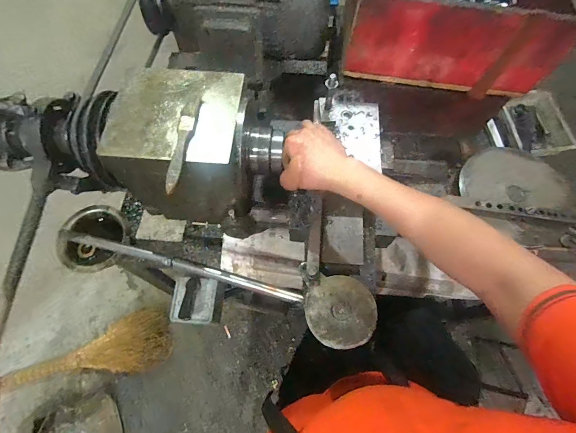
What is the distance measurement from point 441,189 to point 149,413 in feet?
4.07

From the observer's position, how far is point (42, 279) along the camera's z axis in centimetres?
131.9

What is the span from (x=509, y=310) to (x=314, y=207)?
0.28m

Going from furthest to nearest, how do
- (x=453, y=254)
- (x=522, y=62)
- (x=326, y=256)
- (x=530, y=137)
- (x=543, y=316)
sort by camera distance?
(x=530, y=137) > (x=522, y=62) > (x=326, y=256) > (x=453, y=254) > (x=543, y=316)

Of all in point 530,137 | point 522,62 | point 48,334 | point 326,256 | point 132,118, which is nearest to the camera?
point 132,118

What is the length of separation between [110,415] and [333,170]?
1313 mm

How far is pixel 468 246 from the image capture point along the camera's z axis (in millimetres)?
336

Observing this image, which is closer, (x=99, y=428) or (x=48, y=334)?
(x=99, y=428)

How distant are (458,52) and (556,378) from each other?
0.53 m

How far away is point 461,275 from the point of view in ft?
1.13

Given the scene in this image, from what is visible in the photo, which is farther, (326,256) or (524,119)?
(524,119)

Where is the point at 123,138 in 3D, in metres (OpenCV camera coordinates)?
(-0.214, -0.102, 0.424)

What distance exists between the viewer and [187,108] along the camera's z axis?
1.434ft

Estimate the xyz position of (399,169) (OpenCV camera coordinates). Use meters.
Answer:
(0.211, -0.089, 0.614)

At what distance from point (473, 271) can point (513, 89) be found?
47.7 centimetres

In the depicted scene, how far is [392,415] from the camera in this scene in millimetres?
319

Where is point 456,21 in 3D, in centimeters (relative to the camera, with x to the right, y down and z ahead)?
(26.7, -30.8, 51.6)

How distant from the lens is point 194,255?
2.243ft

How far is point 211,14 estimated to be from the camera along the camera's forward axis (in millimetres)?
593

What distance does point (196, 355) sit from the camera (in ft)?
4.13

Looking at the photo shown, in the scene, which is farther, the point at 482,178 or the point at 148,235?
the point at 148,235

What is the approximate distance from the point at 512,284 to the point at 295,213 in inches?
12.69

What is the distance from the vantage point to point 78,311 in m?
1.35
